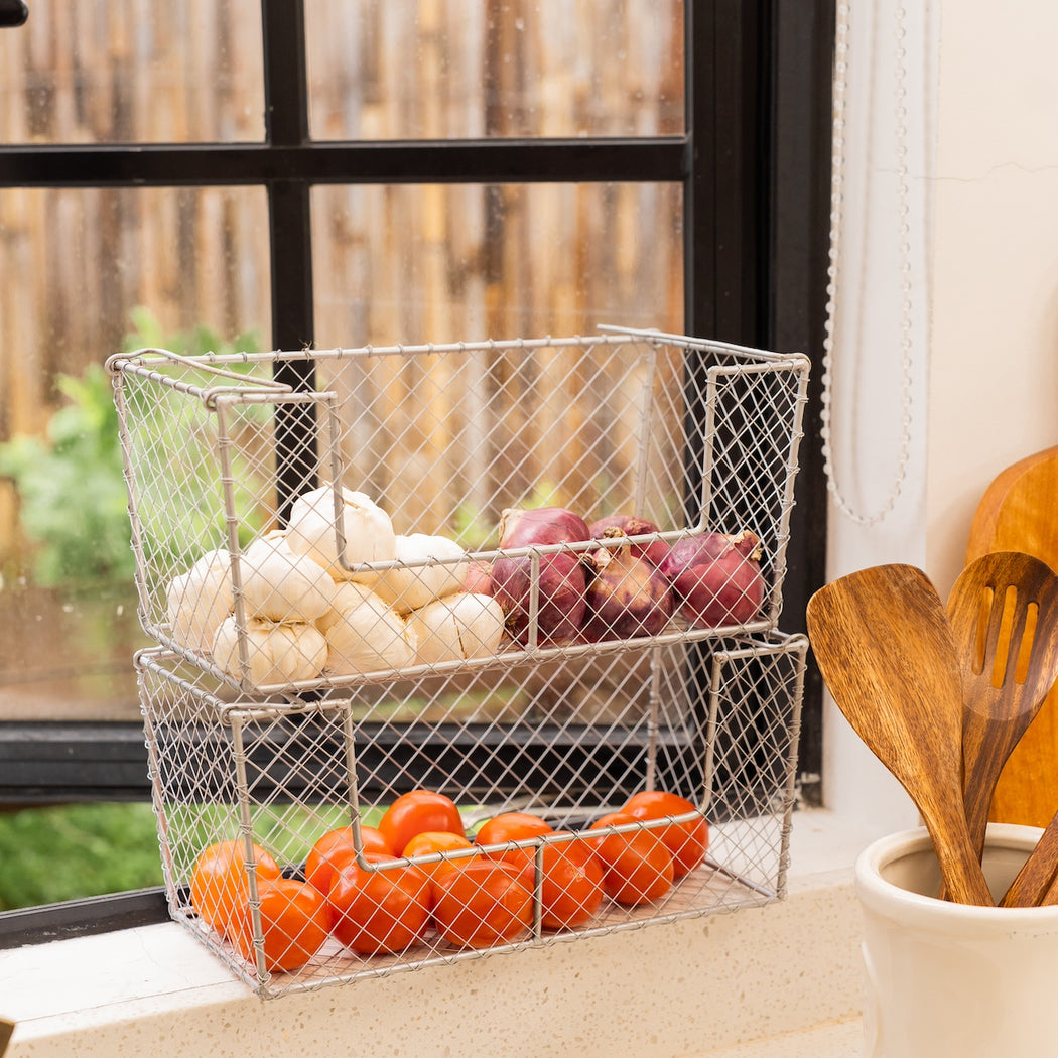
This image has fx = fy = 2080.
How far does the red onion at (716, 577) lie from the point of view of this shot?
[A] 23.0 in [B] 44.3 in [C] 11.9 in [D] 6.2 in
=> [B] 44.3 in
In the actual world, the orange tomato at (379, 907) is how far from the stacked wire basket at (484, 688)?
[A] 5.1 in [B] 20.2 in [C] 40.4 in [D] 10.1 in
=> [D] 10.1 in
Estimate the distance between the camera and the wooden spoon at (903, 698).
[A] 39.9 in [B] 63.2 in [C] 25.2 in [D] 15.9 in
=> [A] 39.9 in
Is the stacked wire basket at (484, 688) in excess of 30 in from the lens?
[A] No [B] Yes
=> [B] Yes
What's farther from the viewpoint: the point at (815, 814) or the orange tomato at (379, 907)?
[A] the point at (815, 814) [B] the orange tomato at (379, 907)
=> [A] the point at (815, 814)
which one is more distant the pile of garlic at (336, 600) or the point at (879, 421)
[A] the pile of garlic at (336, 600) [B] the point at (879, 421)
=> [B] the point at (879, 421)
